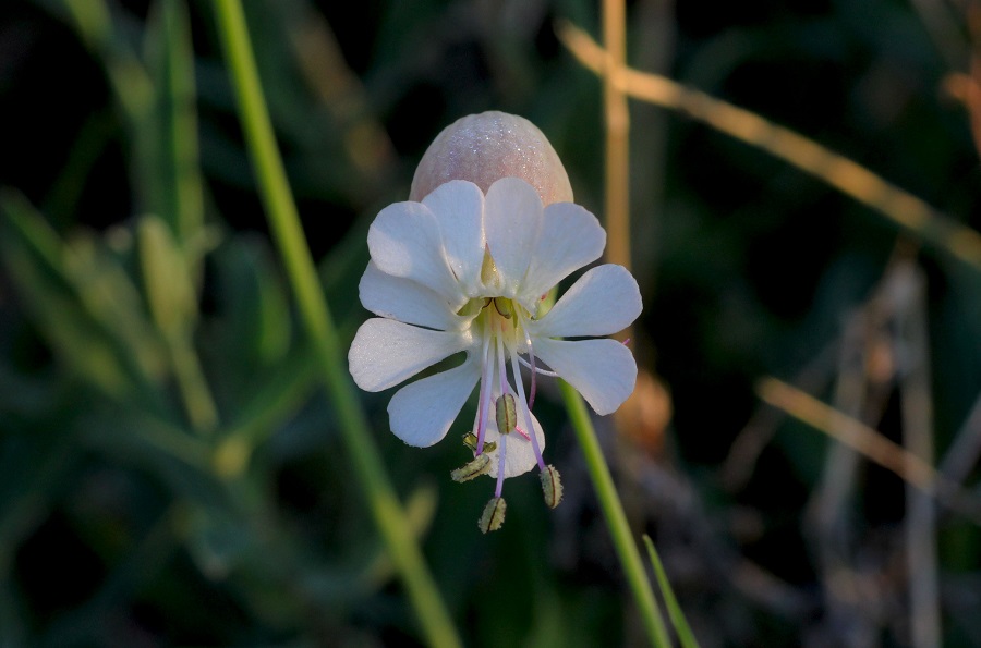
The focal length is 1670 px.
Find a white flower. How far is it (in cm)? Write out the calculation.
Location: (489, 313)
Opposite edges: (363, 304), (631, 321)
Size in pixels = sqrt((631 - 363)**2 + (321 - 304)**2) = 269 px
True size ~ 1.7 cm
Distance = focal length * true size / size in pixels = 1670 * 1.7 / 269 = 10.6 cm
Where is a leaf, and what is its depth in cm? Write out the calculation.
Location: (166, 279)
Opposite edges: (148, 216), (183, 339)
Size in pixels = sqrt((183 - 148)**2 + (339 - 216)**2) = 128 px
True size ~ 1.1 cm
Distance = focal length * true size / size in pixels = 1670 * 1.1 / 128 = 14.4 cm
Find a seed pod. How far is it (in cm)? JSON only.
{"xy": [492, 157], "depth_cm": 11.0}
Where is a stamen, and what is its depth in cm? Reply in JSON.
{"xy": [525, 410], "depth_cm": 11.3}
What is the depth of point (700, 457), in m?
0.183
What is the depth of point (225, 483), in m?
0.152
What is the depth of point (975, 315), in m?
0.173
